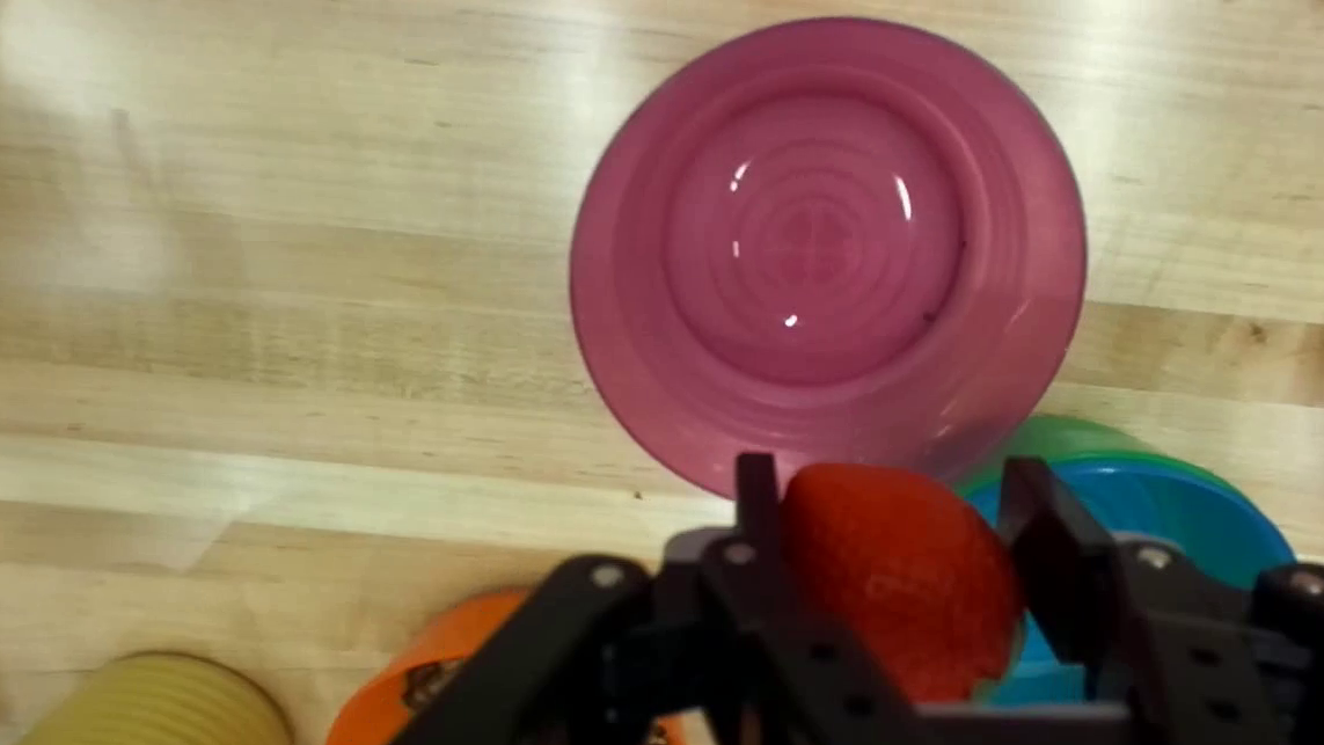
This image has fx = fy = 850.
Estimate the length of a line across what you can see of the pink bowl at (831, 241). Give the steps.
Physical size ≈ 11.9 cm
Opposite edges: (571, 269), (1084, 237)
Size in pixels = sqrt((1084 - 571)^2 + (269 - 237)^2) = 514 px
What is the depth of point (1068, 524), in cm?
13.8
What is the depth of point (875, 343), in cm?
25.0
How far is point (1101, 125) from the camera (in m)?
0.227
